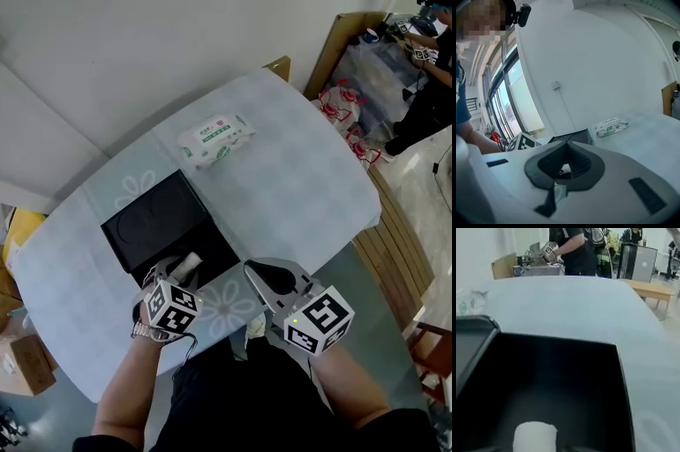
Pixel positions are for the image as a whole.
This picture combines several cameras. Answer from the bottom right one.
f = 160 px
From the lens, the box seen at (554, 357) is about 6.4 inches away.
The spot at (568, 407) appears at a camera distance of 6.1 inches.
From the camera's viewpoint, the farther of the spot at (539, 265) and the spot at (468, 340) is the spot at (539, 265).
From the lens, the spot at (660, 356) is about 9.4 inches away.
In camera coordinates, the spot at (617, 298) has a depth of 16.3 inches.
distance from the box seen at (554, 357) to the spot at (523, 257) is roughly 70.5 inches
